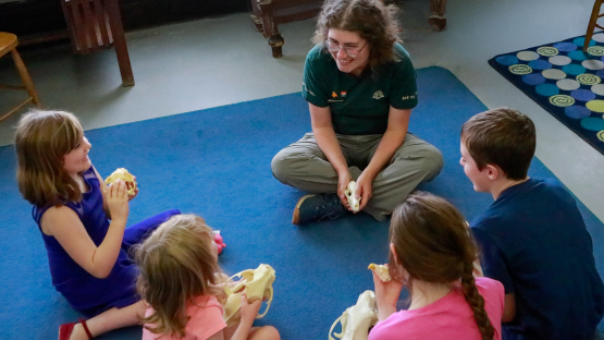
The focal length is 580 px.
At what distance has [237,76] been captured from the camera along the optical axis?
324cm

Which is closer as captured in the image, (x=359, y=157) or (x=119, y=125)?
(x=359, y=157)

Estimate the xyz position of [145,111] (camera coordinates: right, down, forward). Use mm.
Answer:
(-807, -300, 2994)

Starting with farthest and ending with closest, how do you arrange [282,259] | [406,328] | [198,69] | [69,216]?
1. [198,69]
2. [282,259]
3. [69,216]
4. [406,328]

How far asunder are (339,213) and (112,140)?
1229 millimetres

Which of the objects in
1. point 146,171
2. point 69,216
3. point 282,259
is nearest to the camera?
point 69,216

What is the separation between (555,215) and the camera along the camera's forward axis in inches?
51.8

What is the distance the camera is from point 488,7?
12.3ft

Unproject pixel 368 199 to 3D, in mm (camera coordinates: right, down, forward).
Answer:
(249, 112, 2168)

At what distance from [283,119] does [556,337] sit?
1.74 m

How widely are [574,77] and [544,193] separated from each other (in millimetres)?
1909

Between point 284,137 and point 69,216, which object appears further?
point 284,137

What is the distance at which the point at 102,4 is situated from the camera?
3.05 metres

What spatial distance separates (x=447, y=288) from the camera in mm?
1199

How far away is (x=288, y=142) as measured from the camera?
8.76 feet

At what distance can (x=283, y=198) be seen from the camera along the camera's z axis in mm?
2361

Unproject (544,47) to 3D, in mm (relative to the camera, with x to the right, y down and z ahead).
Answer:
(1373, -693, 3251)

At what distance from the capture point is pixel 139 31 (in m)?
3.81

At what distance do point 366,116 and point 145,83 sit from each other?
59.8 inches

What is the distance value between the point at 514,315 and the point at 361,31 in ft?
3.34

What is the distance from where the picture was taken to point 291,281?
198 centimetres

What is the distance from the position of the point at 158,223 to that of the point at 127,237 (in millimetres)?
111
